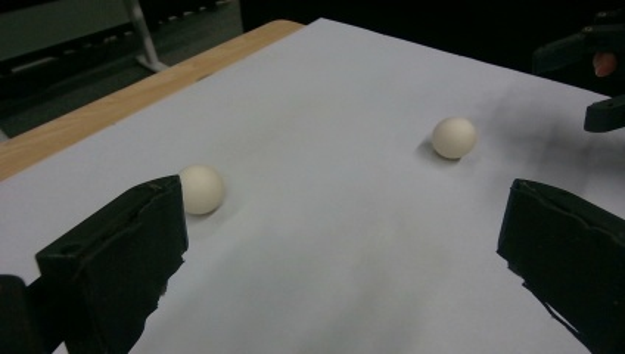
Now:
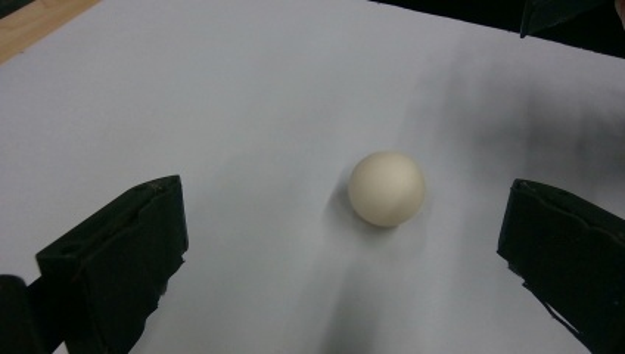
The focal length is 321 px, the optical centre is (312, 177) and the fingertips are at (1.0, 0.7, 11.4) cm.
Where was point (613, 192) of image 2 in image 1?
[611, 187]
